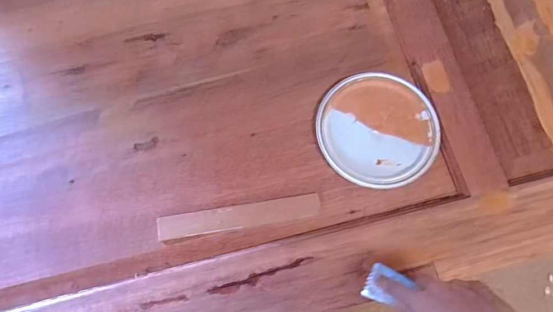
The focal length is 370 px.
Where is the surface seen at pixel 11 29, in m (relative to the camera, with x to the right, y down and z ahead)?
(-0.449, -0.213, 0.614)

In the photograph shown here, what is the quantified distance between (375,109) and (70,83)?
1.582ft

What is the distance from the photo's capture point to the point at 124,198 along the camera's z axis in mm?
528

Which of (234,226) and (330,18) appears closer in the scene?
(234,226)

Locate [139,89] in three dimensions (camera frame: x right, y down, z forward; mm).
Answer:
(-215, -103, 574)

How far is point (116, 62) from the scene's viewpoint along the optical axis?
587 mm

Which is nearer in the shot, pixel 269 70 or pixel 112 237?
pixel 112 237

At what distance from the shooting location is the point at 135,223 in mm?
519

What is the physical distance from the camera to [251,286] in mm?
493

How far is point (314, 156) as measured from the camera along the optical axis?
0.556 meters

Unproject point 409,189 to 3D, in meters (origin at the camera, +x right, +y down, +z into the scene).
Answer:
(0.193, 0.049, 0.551)

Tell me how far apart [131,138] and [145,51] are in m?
0.147

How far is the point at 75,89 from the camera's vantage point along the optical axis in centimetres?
57.5

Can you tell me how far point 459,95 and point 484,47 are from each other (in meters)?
0.103

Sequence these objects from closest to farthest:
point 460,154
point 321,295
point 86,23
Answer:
point 321,295, point 460,154, point 86,23

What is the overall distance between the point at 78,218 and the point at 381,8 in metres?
0.585

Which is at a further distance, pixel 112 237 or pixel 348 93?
pixel 348 93

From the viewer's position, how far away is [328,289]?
1.640ft

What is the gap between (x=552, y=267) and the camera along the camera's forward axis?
1.373 m

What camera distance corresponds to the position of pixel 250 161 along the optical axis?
1.814 feet

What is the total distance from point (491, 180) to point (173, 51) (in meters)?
0.517

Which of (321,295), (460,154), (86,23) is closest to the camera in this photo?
(321,295)
